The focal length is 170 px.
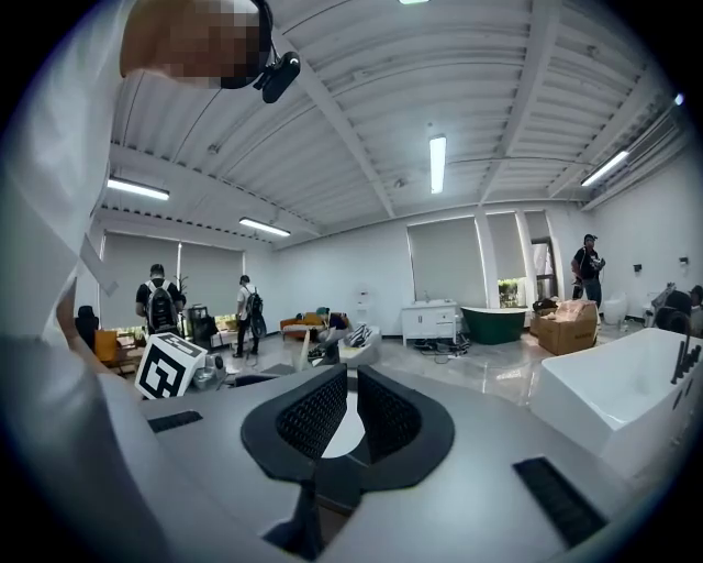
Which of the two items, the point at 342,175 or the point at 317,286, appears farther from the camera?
the point at 317,286

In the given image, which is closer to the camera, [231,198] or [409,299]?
[231,198]

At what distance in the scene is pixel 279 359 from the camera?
8.967 feet

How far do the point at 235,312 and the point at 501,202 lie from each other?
7.020 m

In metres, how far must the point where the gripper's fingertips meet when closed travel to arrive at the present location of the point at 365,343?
2.636

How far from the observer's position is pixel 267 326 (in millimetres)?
4437

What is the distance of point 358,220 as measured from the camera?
3.704 meters

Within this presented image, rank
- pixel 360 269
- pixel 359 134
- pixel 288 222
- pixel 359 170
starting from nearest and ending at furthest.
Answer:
pixel 359 134 → pixel 359 170 → pixel 288 222 → pixel 360 269

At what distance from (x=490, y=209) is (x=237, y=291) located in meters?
6.493

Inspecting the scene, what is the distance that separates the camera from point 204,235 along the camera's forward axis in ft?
10.048

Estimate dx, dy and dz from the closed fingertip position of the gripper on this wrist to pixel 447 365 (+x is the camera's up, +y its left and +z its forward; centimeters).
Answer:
(-113.1, -131.9, 188.5)

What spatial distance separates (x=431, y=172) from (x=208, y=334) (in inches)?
193.17

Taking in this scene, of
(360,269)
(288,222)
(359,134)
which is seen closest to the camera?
(359,134)

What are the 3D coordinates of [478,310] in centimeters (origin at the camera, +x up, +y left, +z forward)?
(-52.5, -220.0, 250.6)

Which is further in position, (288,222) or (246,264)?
(246,264)

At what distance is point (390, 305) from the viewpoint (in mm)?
3640

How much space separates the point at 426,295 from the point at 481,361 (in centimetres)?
168.4

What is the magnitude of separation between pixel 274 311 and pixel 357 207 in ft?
12.392

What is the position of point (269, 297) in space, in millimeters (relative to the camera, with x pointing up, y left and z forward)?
(-493, 2498, 4611)

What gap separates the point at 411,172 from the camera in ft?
7.360

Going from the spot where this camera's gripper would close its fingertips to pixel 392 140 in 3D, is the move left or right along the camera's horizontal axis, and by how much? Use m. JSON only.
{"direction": "right", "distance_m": 0.480}

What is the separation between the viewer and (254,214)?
3.003 m

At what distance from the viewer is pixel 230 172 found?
5.662 feet

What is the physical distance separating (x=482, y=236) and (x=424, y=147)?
2332mm

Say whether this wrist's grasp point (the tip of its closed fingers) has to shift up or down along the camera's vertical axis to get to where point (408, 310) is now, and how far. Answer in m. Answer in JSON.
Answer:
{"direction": "down", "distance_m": 0.513}

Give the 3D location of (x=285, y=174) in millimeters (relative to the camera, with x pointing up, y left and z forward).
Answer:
(1534, 987, 2049)

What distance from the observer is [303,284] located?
4.495m
